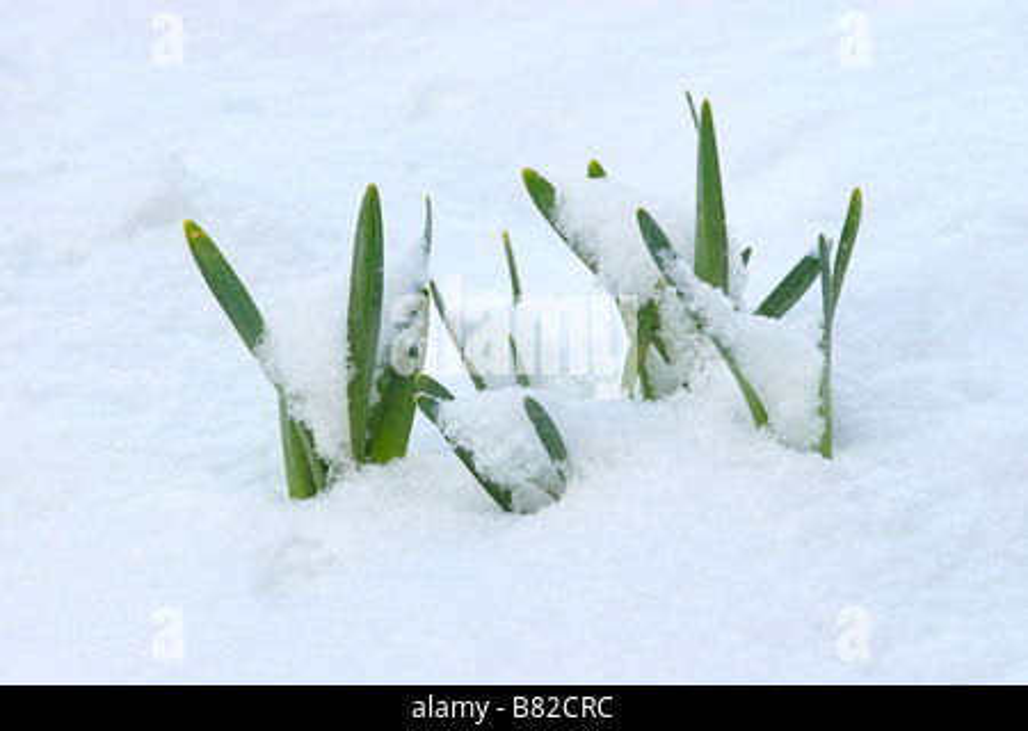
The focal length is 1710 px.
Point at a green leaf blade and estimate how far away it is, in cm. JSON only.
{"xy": [364, 318], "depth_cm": 52.1}
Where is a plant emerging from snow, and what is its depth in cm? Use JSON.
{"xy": [697, 288], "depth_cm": 51.2}
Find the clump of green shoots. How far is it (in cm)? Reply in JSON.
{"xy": [711, 272], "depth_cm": 52.6}
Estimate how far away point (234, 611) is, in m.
0.496
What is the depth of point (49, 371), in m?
0.631
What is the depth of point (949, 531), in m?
0.492
